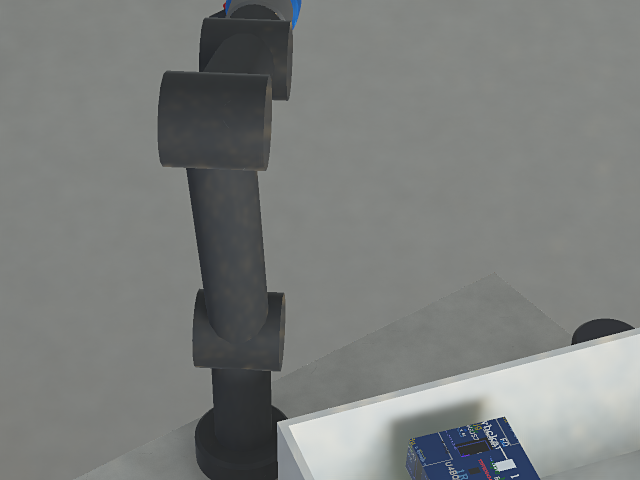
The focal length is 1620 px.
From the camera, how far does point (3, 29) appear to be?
3.933 meters

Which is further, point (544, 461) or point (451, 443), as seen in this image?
point (544, 461)

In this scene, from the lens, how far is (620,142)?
141.07 inches

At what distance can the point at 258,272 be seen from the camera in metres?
1.409

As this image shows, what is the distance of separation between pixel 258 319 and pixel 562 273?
1.849 m

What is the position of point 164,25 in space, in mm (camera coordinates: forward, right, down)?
(3951, -380, -524)

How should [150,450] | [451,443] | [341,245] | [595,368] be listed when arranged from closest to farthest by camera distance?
[451,443] < [595,368] < [150,450] < [341,245]

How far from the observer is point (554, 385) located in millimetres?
1526

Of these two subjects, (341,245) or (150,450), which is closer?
(150,450)

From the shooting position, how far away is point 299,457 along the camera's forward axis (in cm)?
140.0

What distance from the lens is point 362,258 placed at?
327.0 centimetres

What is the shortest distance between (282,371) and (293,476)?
62.95 inches

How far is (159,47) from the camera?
3874mm

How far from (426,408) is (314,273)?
1758 mm

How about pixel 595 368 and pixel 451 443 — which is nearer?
pixel 451 443

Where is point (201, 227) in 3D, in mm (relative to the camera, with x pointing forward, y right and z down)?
(1340, -98, -10)

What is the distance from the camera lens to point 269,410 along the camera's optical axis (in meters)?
1.578

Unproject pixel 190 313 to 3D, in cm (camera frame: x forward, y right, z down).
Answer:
(313.9, -25.2, 14.3)

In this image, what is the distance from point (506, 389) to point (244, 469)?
271mm

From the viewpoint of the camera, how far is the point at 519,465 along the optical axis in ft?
4.648

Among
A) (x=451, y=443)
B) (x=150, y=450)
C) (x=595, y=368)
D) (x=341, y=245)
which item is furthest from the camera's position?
(x=341, y=245)

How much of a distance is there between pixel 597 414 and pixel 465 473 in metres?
0.225

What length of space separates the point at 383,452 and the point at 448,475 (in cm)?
10.7
